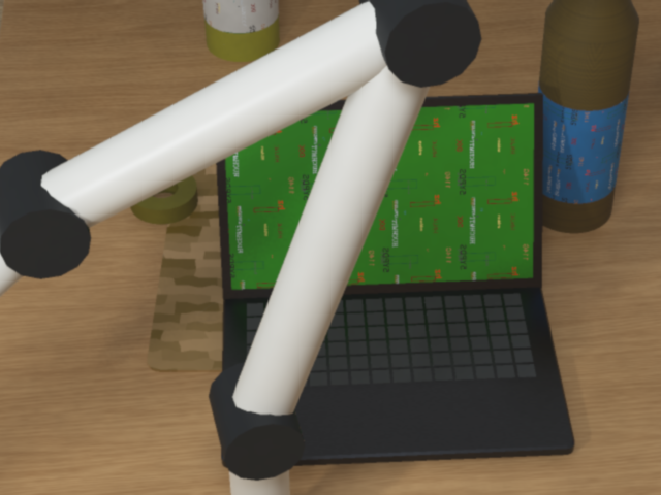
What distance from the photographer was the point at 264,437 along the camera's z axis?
3.612 ft

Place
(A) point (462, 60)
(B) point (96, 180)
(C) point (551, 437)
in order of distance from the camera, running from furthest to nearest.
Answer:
(C) point (551, 437), (B) point (96, 180), (A) point (462, 60)

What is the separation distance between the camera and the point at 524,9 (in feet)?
6.16

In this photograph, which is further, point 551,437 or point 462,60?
point 551,437

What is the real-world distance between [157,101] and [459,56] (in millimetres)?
869

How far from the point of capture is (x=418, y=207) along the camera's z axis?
4.775ft

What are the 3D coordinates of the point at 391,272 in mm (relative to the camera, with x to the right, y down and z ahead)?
(59, 24, 1472)

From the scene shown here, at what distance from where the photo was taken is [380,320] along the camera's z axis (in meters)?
1.45

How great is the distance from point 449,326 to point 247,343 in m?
0.19

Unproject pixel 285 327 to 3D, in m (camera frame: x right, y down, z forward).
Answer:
(-0.031, 0.055, 1.055)

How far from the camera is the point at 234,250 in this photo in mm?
1460

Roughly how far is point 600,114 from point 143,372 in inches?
19.64

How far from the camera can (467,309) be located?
1.46m

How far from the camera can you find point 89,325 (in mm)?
1469

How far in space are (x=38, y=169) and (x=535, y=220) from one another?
0.59m

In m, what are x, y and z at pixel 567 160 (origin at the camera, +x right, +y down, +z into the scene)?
(0.233, -0.086, 1.502)

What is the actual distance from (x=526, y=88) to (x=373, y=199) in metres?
0.80

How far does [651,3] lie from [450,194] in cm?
57.2

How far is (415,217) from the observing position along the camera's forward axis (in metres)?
1.46

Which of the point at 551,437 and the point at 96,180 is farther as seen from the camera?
the point at 551,437

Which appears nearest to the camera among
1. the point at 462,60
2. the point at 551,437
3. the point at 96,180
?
the point at 462,60

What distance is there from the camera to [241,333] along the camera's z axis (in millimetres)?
1438
